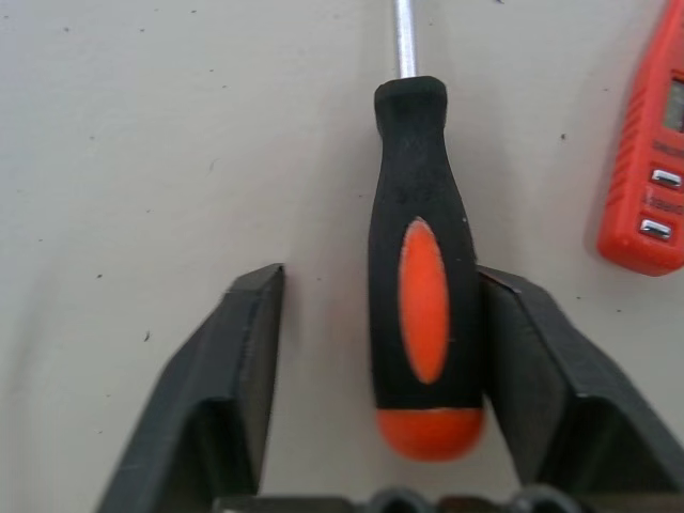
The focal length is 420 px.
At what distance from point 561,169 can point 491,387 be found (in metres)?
0.061

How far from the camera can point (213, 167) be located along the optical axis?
0.374ft

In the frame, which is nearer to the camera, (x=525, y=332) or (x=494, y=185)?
(x=525, y=332)

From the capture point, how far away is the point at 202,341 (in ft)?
0.236

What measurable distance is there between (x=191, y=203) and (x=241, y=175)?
1.5cm

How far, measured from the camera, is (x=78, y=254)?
4.38 inches

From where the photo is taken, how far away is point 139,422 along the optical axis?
0.208 feet

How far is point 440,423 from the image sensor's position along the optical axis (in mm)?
80

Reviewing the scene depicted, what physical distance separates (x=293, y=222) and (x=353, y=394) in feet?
0.146

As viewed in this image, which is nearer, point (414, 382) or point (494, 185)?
point (414, 382)

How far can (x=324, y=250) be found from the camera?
106 millimetres

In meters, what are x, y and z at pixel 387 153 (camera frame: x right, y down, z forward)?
(0.011, -0.024, 0.099)

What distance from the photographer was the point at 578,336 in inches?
2.77

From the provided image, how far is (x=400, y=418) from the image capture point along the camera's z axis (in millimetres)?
82

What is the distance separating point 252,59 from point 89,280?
0.248 feet

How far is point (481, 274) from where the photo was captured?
0.320 feet

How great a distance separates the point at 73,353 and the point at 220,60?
0.089 m

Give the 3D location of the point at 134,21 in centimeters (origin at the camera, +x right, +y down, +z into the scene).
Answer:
(-6.3, -7.2, 12.9)

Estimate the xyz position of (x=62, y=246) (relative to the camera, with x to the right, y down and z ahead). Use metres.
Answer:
(-0.074, -0.003, 0.112)

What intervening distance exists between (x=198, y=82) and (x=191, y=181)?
0.030 metres
